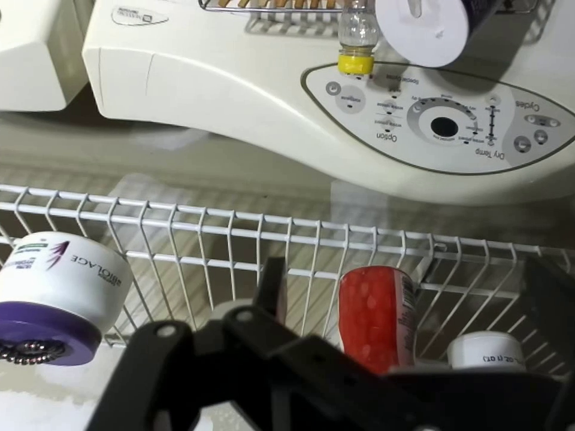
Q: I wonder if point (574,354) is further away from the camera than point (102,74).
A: no
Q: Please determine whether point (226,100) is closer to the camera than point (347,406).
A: no
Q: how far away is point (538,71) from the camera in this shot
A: approx. 55.3 cm
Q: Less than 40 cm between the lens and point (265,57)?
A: no
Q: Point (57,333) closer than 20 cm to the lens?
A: no
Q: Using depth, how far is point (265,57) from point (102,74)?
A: approx. 19.5 cm
